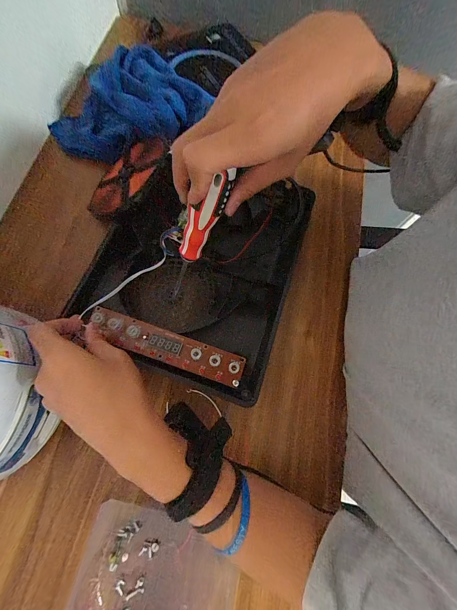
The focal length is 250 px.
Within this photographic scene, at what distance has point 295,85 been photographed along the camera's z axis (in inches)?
6.56

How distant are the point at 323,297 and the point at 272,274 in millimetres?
88

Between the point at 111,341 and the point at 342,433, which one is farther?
the point at 342,433

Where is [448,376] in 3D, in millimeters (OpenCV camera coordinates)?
(178, 58, 199)

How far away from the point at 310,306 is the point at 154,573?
1.289ft

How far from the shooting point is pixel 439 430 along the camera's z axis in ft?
0.657

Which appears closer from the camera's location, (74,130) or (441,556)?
(441,556)

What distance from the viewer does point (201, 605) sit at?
0.940 feet

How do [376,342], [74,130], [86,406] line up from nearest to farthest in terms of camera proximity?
[86,406] < [376,342] < [74,130]

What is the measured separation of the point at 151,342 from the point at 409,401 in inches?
11.13

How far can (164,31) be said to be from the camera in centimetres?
58.7

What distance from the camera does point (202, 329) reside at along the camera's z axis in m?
0.377

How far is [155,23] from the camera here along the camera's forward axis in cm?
57.9

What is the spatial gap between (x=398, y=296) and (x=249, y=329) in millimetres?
197

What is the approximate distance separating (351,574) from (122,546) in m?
0.255

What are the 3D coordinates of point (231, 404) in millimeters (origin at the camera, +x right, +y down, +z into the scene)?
(4, 142, 355)

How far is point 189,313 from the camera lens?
376mm

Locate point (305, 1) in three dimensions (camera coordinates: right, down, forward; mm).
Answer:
(99, -391, 318)

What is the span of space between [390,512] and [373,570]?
0.156 feet

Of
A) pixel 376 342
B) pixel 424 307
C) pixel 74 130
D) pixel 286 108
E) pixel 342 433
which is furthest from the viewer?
pixel 74 130

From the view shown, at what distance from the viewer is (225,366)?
0.315 m

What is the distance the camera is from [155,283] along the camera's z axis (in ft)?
1.217

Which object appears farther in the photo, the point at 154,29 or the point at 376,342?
the point at 154,29
